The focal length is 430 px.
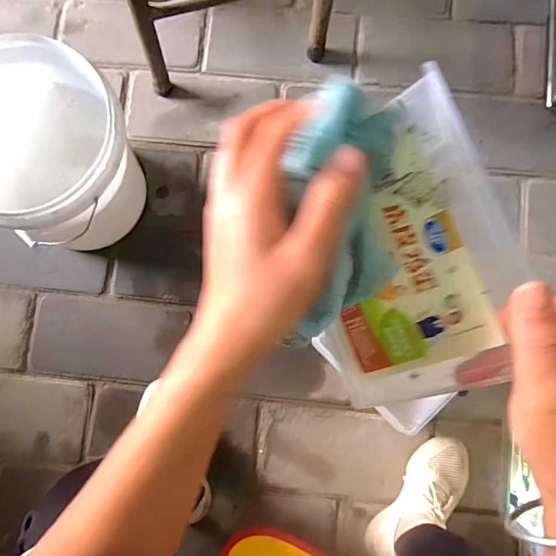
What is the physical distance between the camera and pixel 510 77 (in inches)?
34.57

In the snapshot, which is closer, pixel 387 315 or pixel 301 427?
pixel 387 315

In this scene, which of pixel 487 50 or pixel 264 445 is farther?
pixel 487 50

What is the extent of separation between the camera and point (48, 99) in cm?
67.0

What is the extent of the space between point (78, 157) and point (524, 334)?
707mm

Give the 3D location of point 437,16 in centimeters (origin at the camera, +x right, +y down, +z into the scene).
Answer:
(31.0, -50.9, 90.9)

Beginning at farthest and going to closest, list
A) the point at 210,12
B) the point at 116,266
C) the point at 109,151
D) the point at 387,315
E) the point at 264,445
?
the point at 210,12
the point at 116,266
the point at 264,445
the point at 109,151
the point at 387,315

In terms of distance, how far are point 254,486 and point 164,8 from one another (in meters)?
0.79

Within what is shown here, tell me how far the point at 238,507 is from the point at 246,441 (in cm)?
11.2

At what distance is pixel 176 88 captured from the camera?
2.818 feet

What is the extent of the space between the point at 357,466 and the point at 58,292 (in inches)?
24.84

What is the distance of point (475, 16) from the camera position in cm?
89.8

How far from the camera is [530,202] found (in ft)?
2.75

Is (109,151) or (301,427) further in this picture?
(301,427)

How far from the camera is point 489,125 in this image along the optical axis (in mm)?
810

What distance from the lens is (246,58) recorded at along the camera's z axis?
891 mm

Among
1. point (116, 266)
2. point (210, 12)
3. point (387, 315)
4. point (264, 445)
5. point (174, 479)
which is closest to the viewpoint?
point (174, 479)

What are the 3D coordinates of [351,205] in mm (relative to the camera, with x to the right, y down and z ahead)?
(36, -35, 221)

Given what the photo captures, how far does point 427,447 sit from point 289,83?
0.71 metres

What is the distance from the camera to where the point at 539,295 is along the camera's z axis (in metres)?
0.21

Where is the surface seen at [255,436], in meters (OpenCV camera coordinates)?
(-0.040, 0.279, 0.733)

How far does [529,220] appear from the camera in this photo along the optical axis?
0.84 meters

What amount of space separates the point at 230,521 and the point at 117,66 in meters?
0.89
